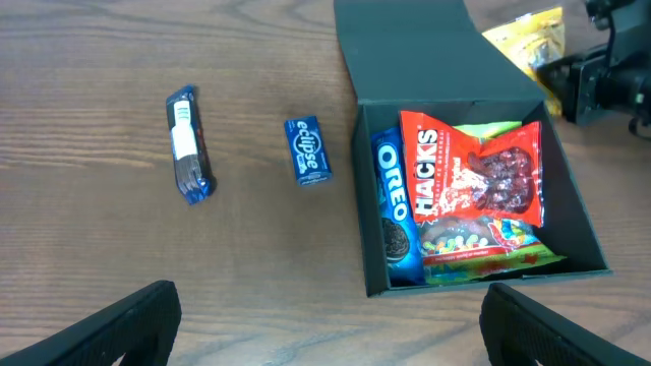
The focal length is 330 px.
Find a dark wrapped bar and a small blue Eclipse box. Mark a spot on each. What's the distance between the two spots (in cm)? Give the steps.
Dark wrapped bar: at (188, 158), depth ≈ 35.4 cm
Small blue Eclipse box: at (308, 150), depth ≈ 36.8 cm
Difference in the image plane ≈ 12.9 cm
Depth difference = 36.8 − 35.4 = 1.4 cm
Straight-line distance = √(difference in the image plane² + depth difference²) = √(12.9² + 1.4²) = 13.0 cm
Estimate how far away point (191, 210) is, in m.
0.360
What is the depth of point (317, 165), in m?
0.362
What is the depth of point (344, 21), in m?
0.477
